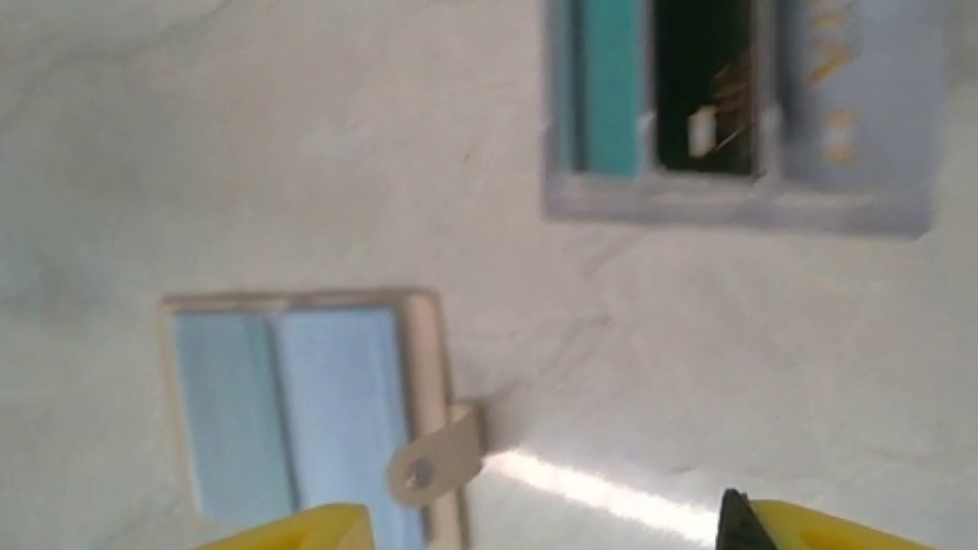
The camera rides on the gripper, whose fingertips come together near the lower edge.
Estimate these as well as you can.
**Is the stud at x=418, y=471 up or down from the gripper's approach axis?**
down

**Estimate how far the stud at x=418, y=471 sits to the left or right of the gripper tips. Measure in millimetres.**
left: 43

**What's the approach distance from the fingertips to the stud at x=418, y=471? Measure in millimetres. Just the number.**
150

